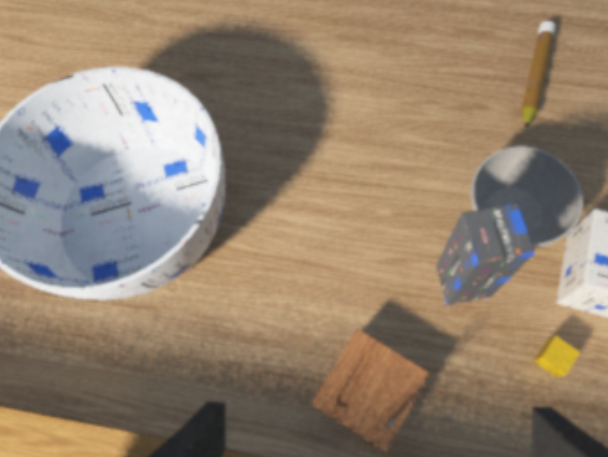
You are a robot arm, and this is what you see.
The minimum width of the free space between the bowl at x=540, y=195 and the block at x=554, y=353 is 80mm.
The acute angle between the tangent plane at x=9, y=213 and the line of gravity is 13°.
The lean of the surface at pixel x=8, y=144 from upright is 5°.
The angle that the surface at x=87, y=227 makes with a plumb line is 90°.
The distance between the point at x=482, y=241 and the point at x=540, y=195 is 182mm.
